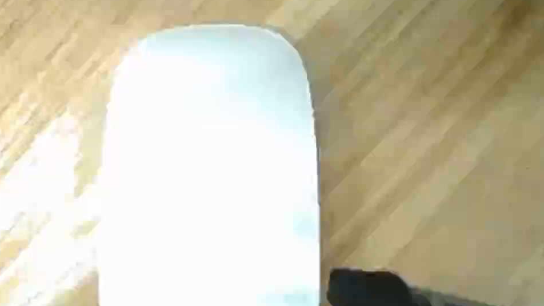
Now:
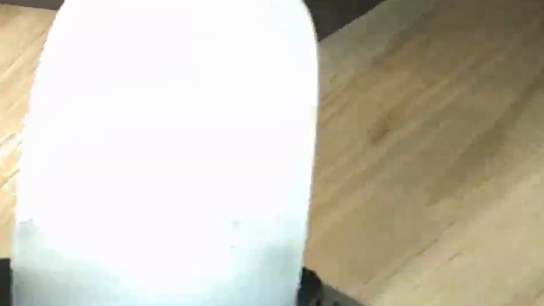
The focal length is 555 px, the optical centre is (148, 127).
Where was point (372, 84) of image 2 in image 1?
out of view
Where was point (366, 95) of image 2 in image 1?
out of view
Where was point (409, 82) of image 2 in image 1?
out of view
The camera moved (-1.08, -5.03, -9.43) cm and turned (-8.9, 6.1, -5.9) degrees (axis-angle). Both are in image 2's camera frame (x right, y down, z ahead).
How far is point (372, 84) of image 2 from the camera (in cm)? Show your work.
In image 1: out of view, so can't triangulate
Depth ≈ 25.4 cm
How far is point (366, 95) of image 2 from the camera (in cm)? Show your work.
In image 1: out of view, so can't triangulate
Depth ≈ 25.4 cm
